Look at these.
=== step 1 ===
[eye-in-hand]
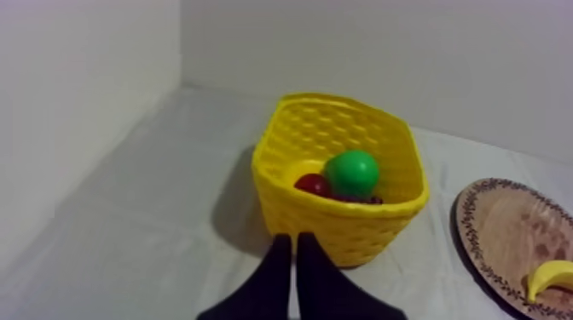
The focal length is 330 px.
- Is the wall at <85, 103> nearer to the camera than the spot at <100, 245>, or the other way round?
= spot at <100, 245>
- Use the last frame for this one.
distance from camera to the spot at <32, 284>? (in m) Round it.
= 0.28
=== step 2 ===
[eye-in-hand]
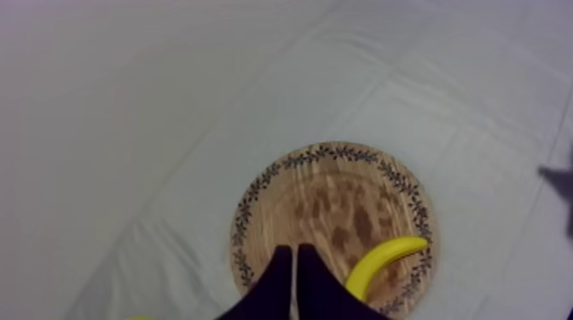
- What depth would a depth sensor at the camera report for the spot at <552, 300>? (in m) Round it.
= 0.35
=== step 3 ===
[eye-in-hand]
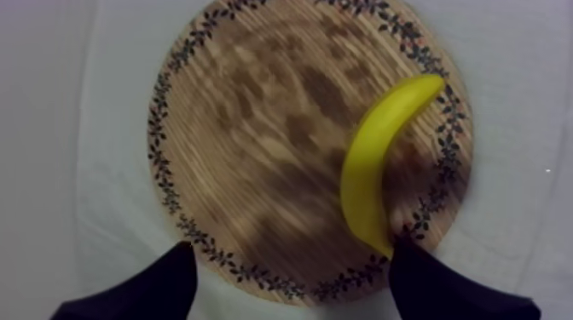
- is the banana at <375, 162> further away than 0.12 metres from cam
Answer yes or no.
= Yes.
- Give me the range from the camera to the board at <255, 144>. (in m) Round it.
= 0.33
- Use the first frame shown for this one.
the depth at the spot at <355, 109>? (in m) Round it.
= 0.47
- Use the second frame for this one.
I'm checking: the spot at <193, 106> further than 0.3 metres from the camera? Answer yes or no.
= Yes.
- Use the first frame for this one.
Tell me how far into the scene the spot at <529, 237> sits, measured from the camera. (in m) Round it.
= 0.40
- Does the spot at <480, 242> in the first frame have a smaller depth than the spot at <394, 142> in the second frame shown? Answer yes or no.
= Yes.
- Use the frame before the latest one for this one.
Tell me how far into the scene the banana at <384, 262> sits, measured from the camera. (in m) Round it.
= 0.46
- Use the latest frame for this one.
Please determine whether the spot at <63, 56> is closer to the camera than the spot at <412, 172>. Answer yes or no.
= No.
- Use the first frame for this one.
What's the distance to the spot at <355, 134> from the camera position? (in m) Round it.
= 0.48
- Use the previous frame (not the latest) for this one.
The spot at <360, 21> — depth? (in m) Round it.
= 0.67
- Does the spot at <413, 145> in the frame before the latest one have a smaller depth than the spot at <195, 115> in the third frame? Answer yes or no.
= No.
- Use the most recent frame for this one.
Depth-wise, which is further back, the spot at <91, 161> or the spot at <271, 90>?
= spot at <91, 161>
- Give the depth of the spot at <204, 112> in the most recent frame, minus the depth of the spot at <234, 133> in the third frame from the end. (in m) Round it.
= -0.22
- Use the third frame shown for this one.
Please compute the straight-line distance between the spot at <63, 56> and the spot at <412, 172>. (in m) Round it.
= 0.44
